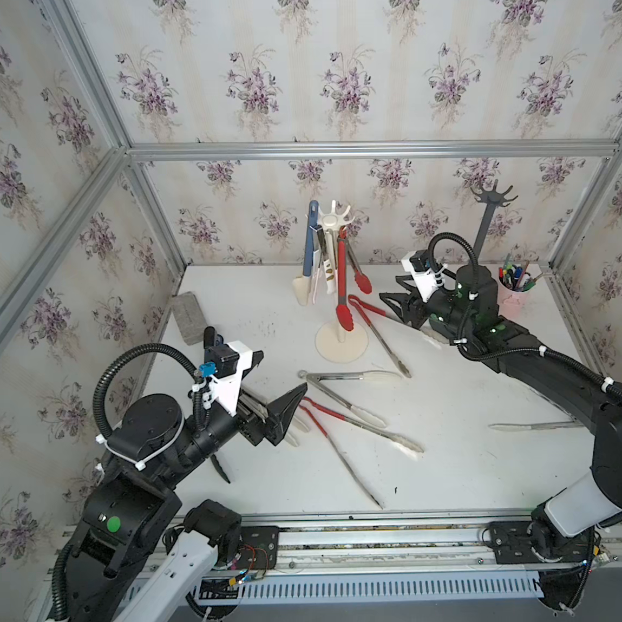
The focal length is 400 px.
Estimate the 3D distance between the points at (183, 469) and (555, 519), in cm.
57.3
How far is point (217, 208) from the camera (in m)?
1.115
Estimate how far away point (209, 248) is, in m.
1.225
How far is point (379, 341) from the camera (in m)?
1.040
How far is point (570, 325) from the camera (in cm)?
111.9
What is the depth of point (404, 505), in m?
0.796
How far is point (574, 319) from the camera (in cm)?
115.7
